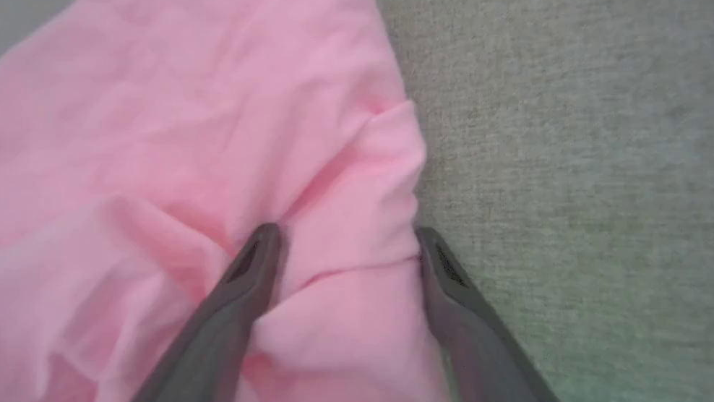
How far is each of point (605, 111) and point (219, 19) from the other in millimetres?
115

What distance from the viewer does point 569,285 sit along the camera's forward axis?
3.42 inches

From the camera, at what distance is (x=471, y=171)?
99 millimetres

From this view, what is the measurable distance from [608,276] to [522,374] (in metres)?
0.036

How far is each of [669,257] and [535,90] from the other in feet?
0.160

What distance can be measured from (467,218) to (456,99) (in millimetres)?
34

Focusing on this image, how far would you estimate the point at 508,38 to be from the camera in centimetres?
10.0

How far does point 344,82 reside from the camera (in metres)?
0.096

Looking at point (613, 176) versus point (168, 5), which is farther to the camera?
point (168, 5)

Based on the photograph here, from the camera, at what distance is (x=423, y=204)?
0.103 meters

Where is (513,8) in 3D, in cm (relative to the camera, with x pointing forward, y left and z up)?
(10.1, -4.3, 5.3)

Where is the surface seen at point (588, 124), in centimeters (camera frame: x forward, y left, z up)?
(9.0, -5.6, 1.9)

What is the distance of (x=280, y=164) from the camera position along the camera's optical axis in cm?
10.1

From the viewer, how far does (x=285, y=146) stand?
3.93 inches

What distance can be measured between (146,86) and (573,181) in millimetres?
130

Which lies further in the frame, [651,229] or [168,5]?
[168,5]

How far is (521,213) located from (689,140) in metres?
0.038

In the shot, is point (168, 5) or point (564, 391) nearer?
point (564, 391)

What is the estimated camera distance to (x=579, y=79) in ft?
0.301

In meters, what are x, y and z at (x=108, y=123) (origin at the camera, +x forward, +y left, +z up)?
(0.116, 0.085, 0.027)

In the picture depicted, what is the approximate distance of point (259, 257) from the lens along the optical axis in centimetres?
8.9
